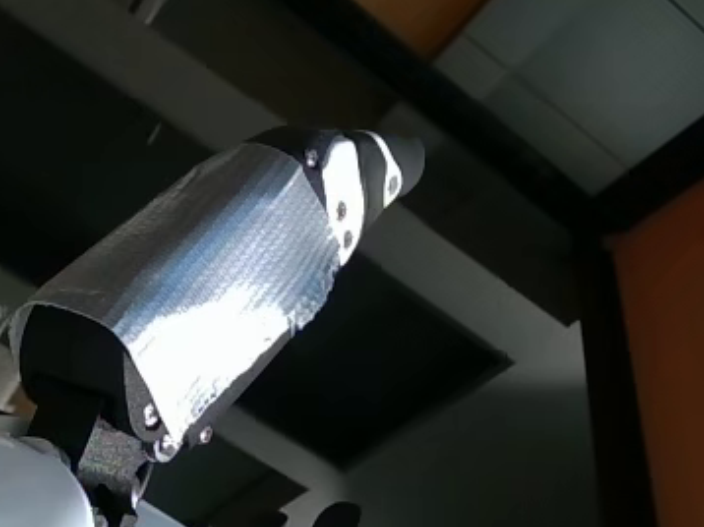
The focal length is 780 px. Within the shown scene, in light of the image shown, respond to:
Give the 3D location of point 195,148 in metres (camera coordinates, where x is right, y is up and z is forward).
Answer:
(-0.509, 0.372, 2.503)

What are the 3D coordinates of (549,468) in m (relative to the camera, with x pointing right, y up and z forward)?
(0.728, -0.765, 2.913)

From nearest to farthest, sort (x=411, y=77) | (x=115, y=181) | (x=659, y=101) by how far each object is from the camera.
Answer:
(x=411, y=77), (x=659, y=101), (x=115, y=181)

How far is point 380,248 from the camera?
96.05 inches

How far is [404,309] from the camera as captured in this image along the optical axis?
8.671 ft

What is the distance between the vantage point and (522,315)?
245.9cm

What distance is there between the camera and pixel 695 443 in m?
0.596

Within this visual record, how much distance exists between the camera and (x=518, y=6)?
7.017 feet

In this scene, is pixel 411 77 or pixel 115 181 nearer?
pixel 411 77

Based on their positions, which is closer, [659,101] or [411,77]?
[411,77]

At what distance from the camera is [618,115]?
2.241m

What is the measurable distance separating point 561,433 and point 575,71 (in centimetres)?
126.0

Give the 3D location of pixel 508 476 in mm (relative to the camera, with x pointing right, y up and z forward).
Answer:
(599, -826, 3012)

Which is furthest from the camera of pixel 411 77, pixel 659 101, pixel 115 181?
pixel 115 181

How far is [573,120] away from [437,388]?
1067 mm

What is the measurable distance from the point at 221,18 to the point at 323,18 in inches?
65.72

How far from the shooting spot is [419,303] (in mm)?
2611

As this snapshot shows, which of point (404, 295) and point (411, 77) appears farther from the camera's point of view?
point (404, 295)

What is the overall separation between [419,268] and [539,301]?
0.377m

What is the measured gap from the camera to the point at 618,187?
2.794ft

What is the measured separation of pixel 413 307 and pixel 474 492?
96.0 centimetres

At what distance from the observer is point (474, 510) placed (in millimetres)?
3190

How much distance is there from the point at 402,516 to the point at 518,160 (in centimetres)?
281.6
